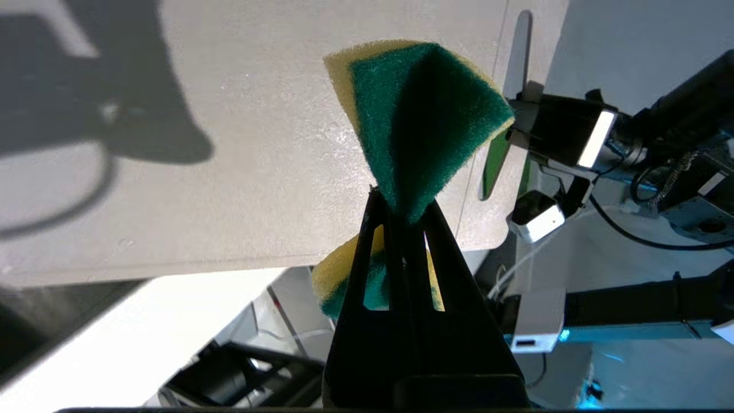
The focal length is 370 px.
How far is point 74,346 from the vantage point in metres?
0.275

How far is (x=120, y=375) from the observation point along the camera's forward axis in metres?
0.304

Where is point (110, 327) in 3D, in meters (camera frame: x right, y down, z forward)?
(-0.202, 0.092, 0.291)

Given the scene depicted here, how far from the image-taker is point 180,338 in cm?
33.7

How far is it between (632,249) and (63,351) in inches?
46.37

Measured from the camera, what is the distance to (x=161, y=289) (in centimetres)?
31.6

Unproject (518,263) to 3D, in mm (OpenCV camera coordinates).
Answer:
(469, 166, 1168)

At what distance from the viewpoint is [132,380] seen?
1.023ft

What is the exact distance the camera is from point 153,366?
1.061 ft

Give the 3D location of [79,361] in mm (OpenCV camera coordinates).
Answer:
(-217, 114, 279)

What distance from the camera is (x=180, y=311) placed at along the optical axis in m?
0.332

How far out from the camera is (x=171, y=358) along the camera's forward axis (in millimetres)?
335

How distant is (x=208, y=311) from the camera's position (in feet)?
1.160
